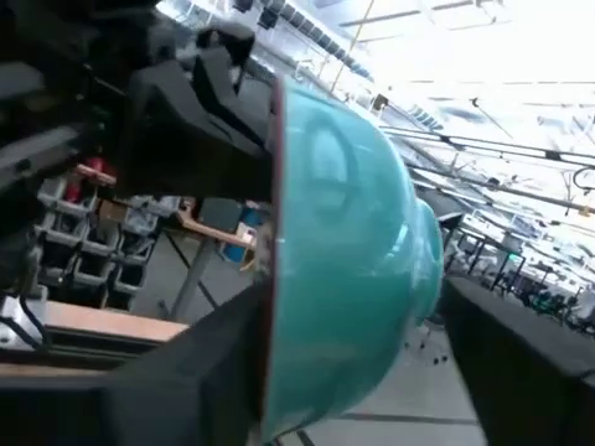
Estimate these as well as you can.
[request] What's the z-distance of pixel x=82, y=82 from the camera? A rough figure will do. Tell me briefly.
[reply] Maybe 16cm.
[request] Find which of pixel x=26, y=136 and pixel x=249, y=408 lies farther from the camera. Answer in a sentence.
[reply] That's pixel x=26, y=136.
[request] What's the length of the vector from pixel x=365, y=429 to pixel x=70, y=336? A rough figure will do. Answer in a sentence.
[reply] It's about 256cm.
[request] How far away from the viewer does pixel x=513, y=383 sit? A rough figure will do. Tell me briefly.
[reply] 7cm, roughly.
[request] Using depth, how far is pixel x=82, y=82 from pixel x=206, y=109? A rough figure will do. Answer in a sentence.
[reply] The distance is about 5cm.
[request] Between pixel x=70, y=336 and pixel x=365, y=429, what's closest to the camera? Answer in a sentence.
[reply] Pixel x=70, y=336 is the nearer one.
